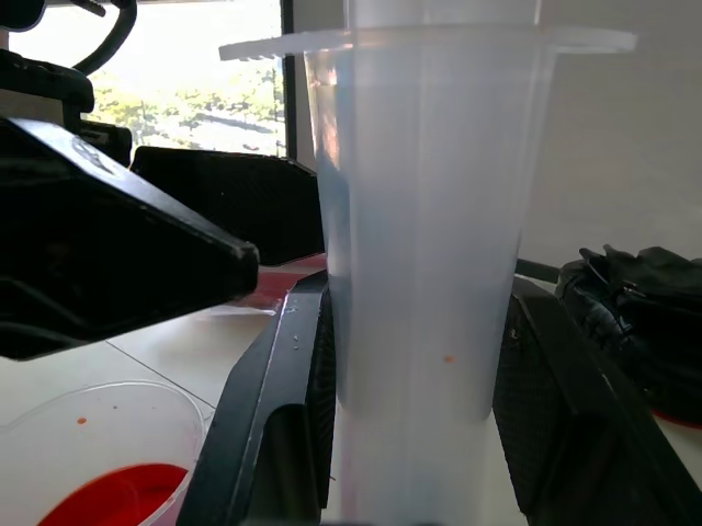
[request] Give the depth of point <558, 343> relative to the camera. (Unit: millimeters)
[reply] 62 millimetres.
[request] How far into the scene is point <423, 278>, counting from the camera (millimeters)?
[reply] 68 millimetres.
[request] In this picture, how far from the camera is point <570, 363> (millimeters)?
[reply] 59 millimetres.
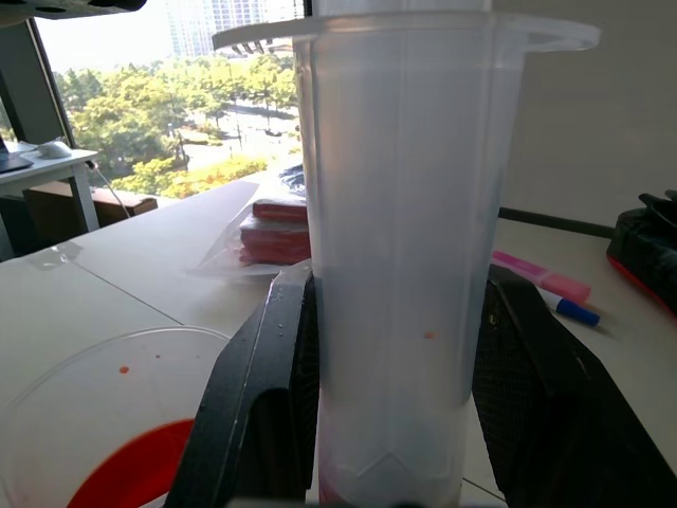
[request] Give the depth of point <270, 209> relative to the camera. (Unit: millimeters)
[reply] 457 millimetres.
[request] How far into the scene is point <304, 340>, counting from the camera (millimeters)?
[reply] 68 millimetres.
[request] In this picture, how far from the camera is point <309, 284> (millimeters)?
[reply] 79 millimetres.
